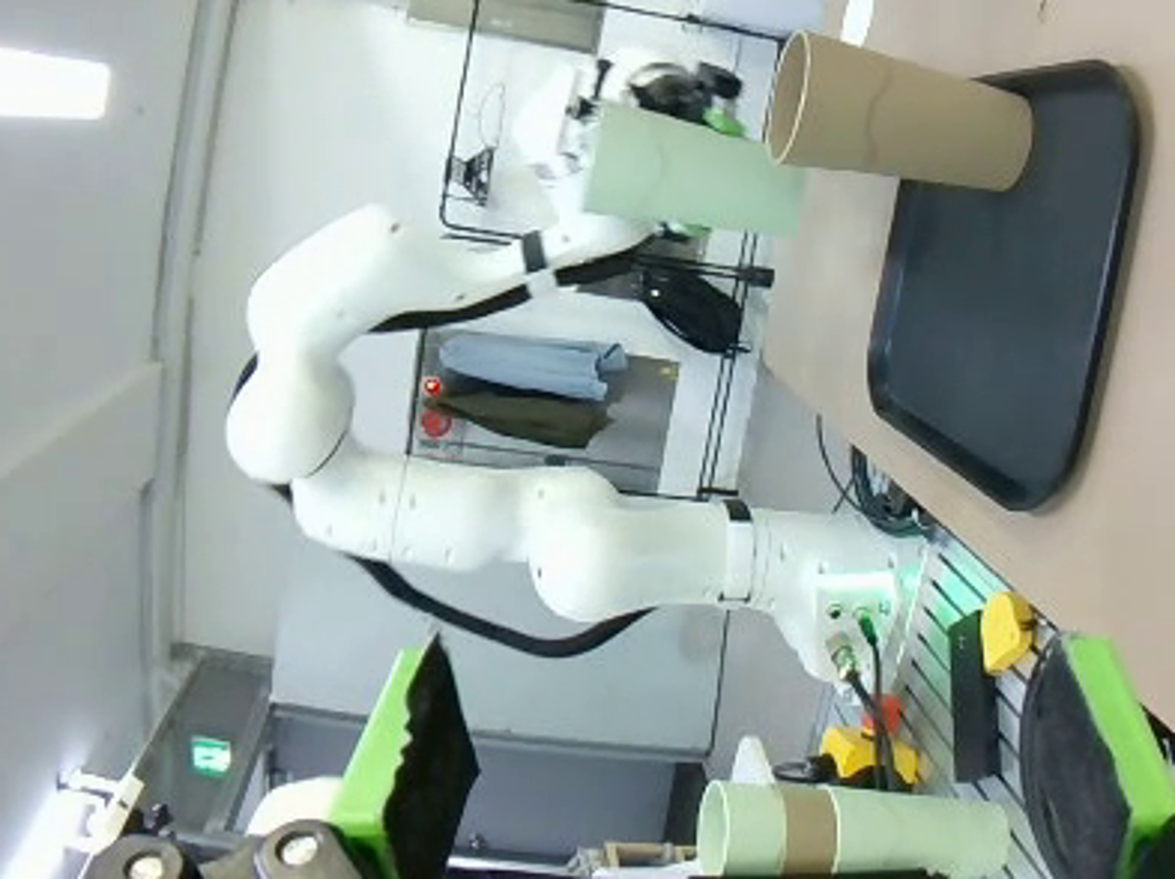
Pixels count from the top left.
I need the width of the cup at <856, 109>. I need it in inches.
Roughly 2.7 inches.

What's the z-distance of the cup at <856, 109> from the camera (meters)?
Close to 0.630 meters.

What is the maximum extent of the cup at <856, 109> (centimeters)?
Best guess, 16.7 centimeters.

